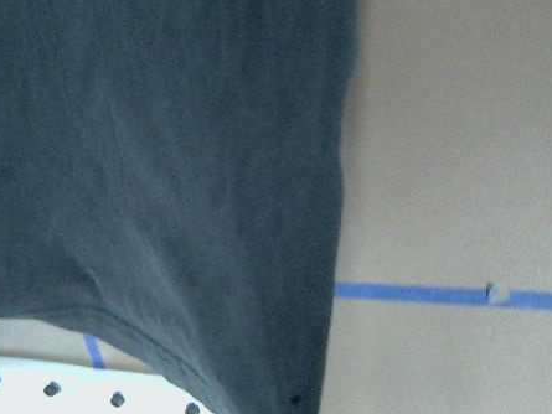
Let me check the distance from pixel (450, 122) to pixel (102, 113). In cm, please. Approximately 17.6 cm.
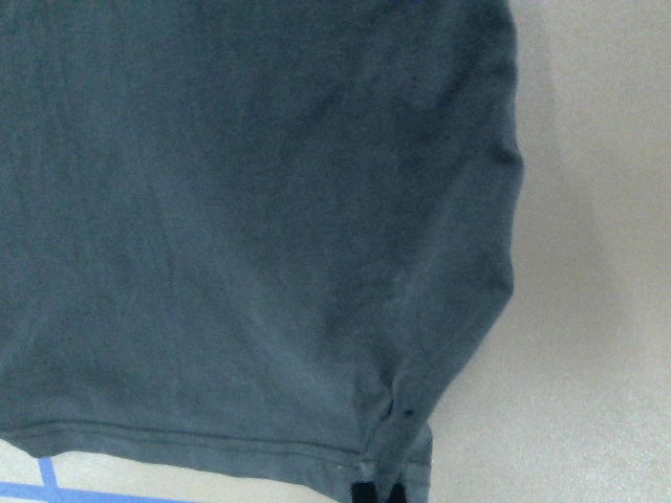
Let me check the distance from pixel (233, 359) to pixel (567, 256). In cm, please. Approximately 14.9 cm.
